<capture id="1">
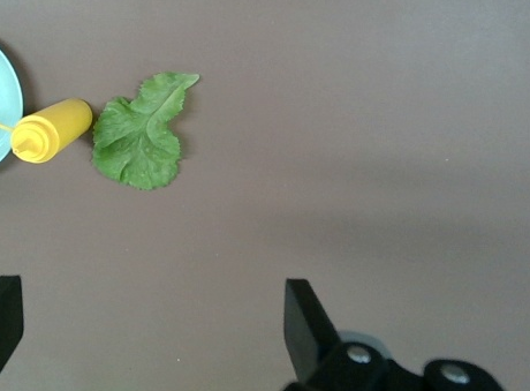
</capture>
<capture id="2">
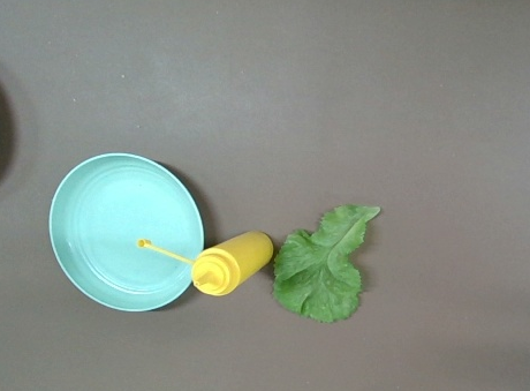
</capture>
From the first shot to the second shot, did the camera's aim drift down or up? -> up
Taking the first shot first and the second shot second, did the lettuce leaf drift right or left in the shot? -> right
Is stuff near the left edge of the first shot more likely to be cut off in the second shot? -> no
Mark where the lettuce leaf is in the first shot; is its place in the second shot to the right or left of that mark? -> right
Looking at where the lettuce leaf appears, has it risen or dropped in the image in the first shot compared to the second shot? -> risen
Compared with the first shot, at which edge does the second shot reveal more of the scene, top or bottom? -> top
